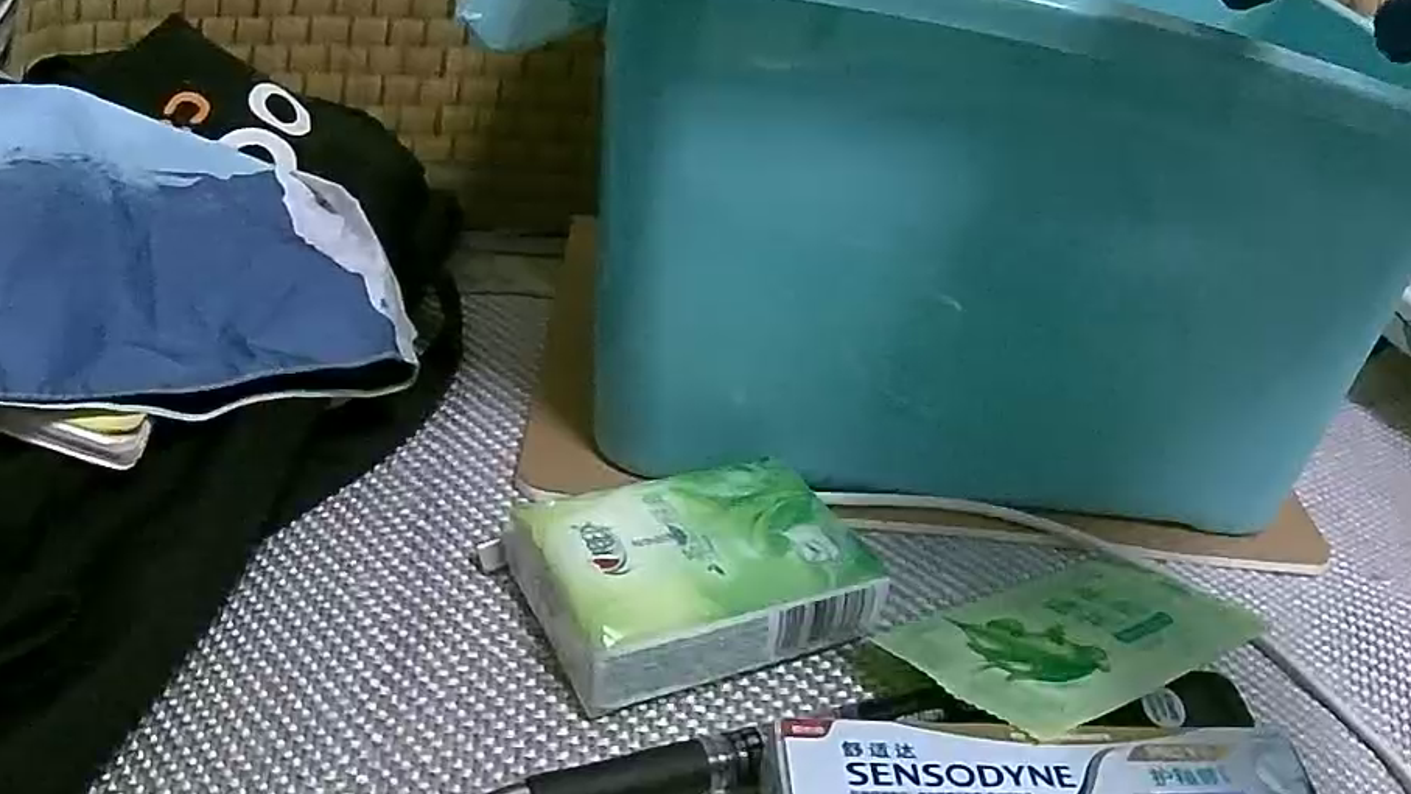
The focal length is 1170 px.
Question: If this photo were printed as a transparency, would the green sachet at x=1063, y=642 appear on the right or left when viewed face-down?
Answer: Left.

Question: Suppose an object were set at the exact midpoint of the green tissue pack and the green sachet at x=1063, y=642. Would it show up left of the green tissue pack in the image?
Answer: No.

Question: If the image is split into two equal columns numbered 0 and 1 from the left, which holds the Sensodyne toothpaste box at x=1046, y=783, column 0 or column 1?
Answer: Column 1.

